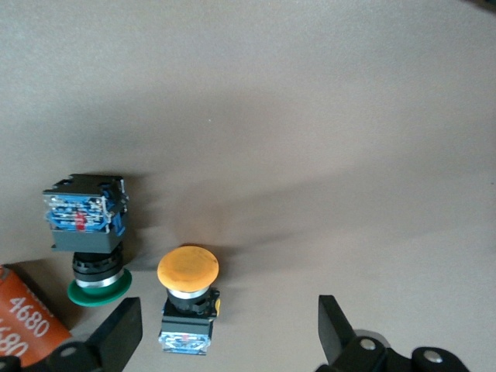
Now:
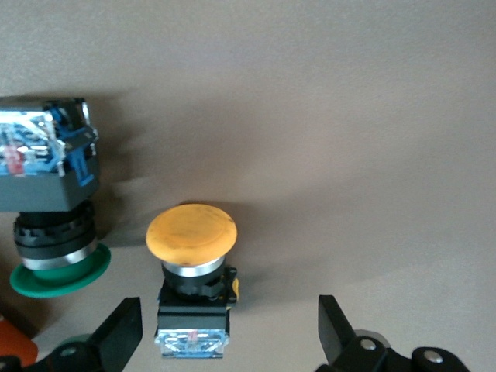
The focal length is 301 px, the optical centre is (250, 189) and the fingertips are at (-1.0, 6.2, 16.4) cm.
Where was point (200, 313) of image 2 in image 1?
[191, 322]
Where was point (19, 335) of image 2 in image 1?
[61, 328]
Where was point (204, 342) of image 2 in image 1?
[193, 343]
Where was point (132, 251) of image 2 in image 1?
[147, 274]
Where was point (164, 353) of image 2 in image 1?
[164, 349]
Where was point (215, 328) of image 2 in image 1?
[201, 334]
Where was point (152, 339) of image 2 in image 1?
[156, 337]
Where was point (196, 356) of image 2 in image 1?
[187, 352]
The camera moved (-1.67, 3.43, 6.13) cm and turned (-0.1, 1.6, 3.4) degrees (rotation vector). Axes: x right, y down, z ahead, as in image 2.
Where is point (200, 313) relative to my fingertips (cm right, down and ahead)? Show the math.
Same point in image 1: (191, 322)
Lens distortion: small
Corrected for the turn = (191, 322) rotated by (0.1, -1.6, -3.4) degrees = (190, 326)
Shift in y = 326 - 313 = 13 px
Pixels from centre = 326 - 189 = 137 px
Depth = (focal length × move down - pixels from centre × move ahead) / shift = (301 × 3.43 - 137 × 6.13) / 13 = (1032.43 - 839.81) / 13 = 192.62 / 13 = 14.8 cm
Right of the camera = (x - centre x) × depth / focal length = (200 - 250) × 14.8 / 301 = -2.5 cm
Down from the camera = (y - centre y) × depth / focal length = (313 - 189) × 14.8 / 301 = 6.1 cm
From the fingertips = (right, down, depth) - fingertips = (-2.5, 6.1, 14.8) - (-1.0, 6.2, 16.4) = (-1.5, -0.1, -1.6) cm
Would closing now pinch that exact spot? yes
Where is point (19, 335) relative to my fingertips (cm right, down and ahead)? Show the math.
Same point in image 1: (61, 328)
Lens distortion: small
Corrected for the turn = (61, 328) rotated by (0.1, -1.6, -3.4) degrees = (58, 341)
Shift in x = 58 - 19 = 39 px
Pixels from centre = 58 - 250 = -192 px
Depth = (focal length × move right - pixels from centre × move ahead) / shift = (301 × (-1.67) - (-192) × 6.13) / 39 = (-502.67 - (-1176.96)) / 39 = 674.29 / 39 = 17.3 cm
Right of the camera = (x - centre x) × depth / focal length = (19 - 250) × 17.3 / 301 = -13.3 cm
Down from the camera = (y - centre y) × depth / focal length = (335 - 189) × 17.3 / 301 = 8.4 cm
From the fingertips = (right, down, depth) - fingertips = (-13.3, 8.4, 17.3) - (-1.0, 6.2, 16.4) = (-12.3, 2.2, 0.9) cm
Would closing now pinch that exact spot? no
